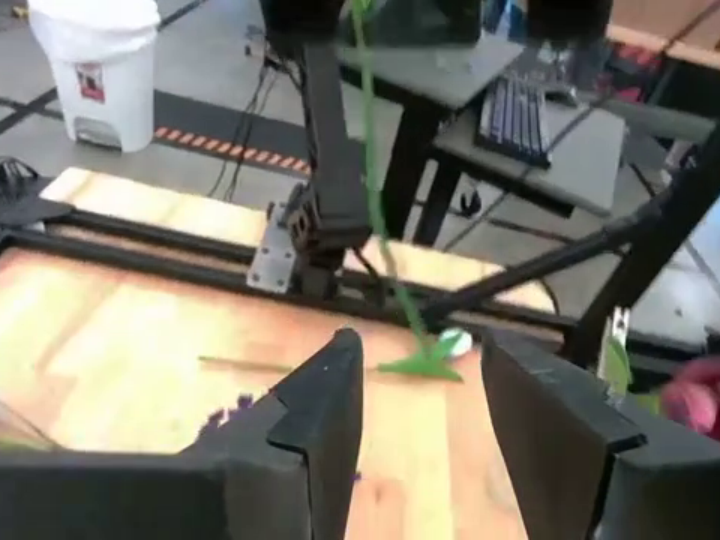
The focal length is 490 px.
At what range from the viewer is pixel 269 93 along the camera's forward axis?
3.057 meters

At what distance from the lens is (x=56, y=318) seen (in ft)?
1.720

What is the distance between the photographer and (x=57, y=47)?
1953 millimetres

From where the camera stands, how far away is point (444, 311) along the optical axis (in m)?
0.604

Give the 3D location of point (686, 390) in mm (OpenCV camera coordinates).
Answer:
(155, 57, 223)

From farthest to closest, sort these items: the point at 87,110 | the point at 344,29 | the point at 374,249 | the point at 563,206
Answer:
the point at 87,110 > the point at 563,206 > the point at 374,249 > the point at 344,29

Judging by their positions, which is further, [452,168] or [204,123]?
[204,123]

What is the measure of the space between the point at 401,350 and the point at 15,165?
1026mm

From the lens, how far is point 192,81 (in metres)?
2.934

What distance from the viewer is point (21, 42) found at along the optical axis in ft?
9.508

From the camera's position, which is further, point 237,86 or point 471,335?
point 237,86

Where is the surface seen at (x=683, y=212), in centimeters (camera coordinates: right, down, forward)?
(33.2, -5.9, 48.3)

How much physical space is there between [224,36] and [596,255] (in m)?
3.731

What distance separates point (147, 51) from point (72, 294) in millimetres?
1893

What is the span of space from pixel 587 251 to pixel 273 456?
0.544m

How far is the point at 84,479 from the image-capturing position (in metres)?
0.036

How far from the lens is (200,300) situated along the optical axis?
587 mm

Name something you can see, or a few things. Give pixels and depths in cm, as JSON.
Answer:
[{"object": "white bin", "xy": [96, 68], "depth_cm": 200.4}]
